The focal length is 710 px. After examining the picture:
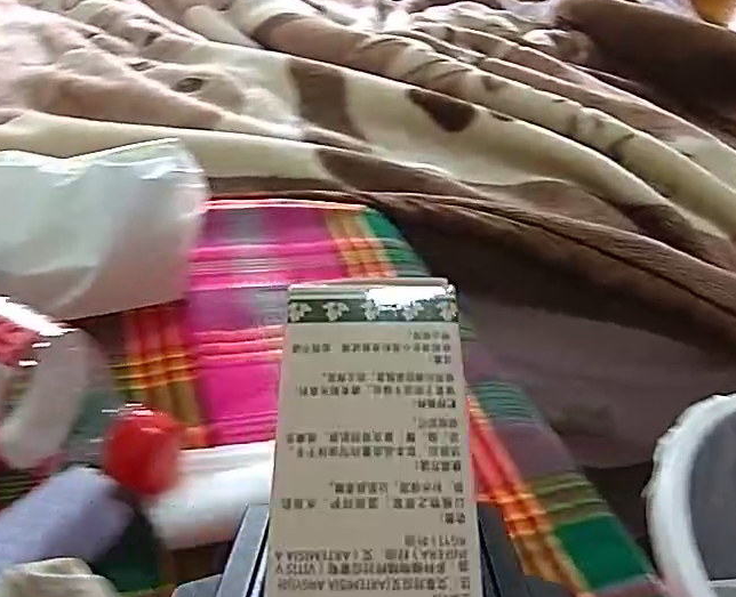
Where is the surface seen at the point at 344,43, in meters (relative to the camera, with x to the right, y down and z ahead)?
(-0.031, -0.340, 0.898)

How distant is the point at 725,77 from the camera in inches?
41.44

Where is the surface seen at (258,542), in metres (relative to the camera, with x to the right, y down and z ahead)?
(-0.017, 0.037, 0.101)

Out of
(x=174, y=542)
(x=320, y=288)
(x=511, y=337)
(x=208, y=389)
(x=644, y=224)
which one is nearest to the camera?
(x=320, y=288)

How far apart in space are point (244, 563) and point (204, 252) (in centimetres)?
32.3

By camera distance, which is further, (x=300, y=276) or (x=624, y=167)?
(x=624, y=167)

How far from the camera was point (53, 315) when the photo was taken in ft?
1.03

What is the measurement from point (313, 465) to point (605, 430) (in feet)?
1.87

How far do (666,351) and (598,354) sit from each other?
0.08 m

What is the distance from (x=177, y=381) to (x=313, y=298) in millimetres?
211

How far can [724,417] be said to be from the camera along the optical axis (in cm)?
34.9

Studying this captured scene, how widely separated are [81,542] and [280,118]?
608 mm

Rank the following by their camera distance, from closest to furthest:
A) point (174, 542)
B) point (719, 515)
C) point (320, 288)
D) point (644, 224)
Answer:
point (320, 288) → point (174, 542) → point (719, 515) → point (644, 224)

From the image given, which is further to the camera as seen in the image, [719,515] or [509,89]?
[509,89]

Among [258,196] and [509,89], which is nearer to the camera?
[258,196]

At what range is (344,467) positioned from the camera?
102mm

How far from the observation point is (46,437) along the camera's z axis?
0.775 feet

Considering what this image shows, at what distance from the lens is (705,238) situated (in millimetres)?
689

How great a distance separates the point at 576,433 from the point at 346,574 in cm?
56.1

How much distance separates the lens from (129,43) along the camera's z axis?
0.90 m

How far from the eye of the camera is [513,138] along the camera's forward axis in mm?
722

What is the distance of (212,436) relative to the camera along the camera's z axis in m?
0.29

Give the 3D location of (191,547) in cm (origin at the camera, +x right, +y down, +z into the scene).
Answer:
(-6.5, 9.1, 24.2)
